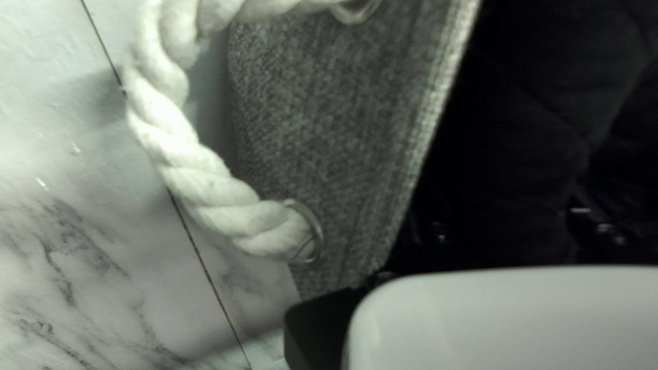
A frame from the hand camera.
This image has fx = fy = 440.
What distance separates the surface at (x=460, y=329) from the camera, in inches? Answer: 2.8 in
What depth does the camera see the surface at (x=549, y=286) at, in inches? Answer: 3.2 in
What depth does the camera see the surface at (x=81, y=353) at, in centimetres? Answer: 22.7 cm
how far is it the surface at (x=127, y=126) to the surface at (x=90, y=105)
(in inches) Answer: 0.6 in
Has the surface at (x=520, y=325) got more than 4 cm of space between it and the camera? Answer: yep
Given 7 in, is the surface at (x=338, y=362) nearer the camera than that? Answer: yep
